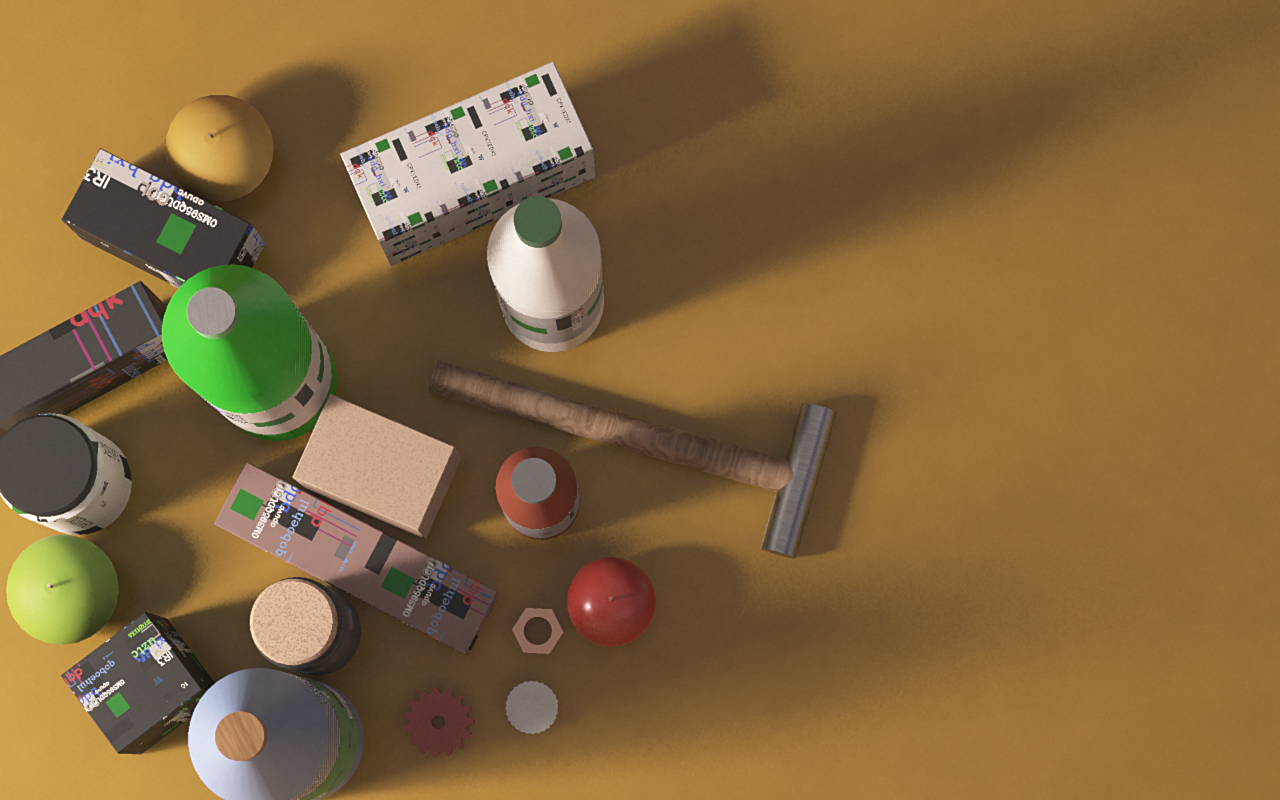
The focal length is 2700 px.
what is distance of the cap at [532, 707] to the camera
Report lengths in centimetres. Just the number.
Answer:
193
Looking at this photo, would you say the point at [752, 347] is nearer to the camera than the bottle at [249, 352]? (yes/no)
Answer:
No.
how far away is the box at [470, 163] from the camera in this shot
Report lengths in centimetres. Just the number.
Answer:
190
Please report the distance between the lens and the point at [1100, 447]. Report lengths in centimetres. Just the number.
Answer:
197
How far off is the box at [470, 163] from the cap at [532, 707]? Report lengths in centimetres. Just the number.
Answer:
39
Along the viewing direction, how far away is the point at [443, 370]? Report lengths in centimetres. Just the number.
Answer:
196
